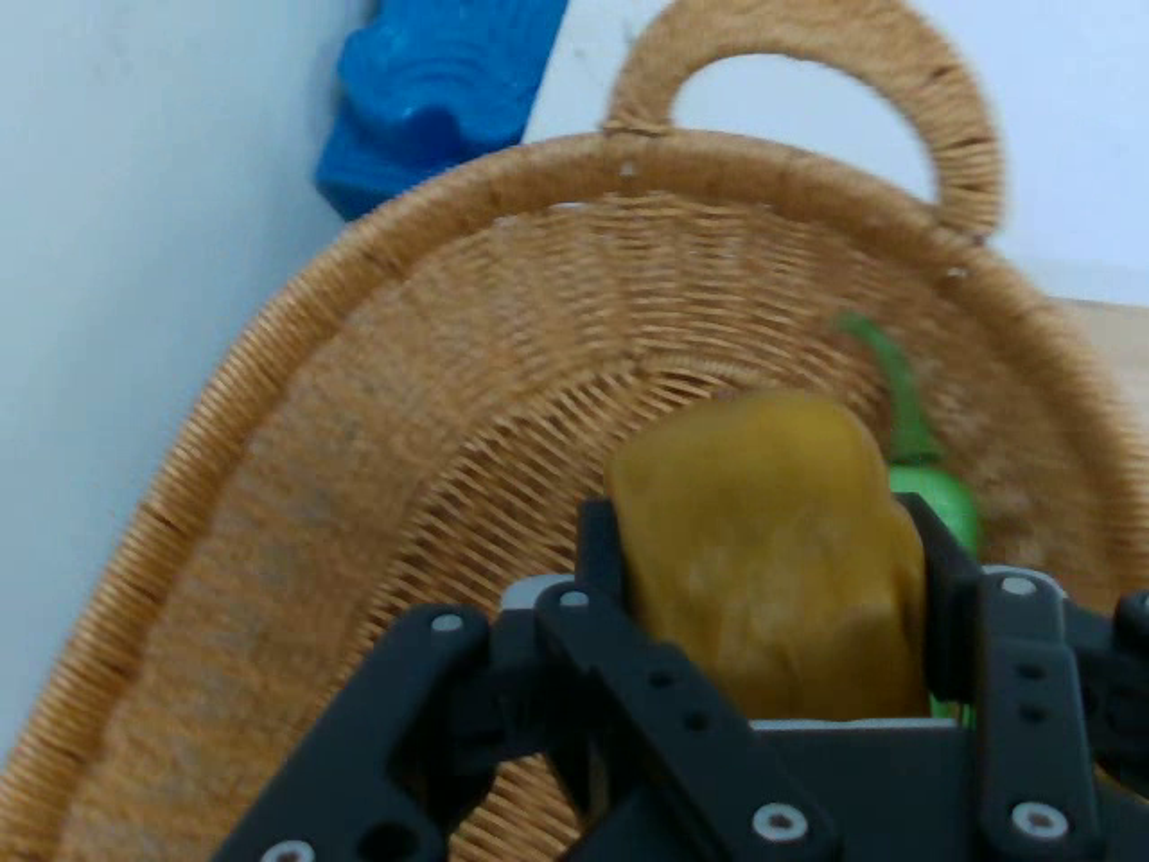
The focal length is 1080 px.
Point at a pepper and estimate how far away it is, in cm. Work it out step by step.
Position in the image: (776, 561)
Edges: (631, 589), (918, 540)
Size in pixels = √((918 − 631)² + (589 − 540)²) = 291 px
Real size ≈ 4.4 cm
Depth = focal length × real size ÷ size in pixels = 1080 × 4.4 ÷ 291 = 16.3 cm
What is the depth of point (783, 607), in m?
0.155
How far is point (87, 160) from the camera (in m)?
0.496
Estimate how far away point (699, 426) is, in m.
0.178
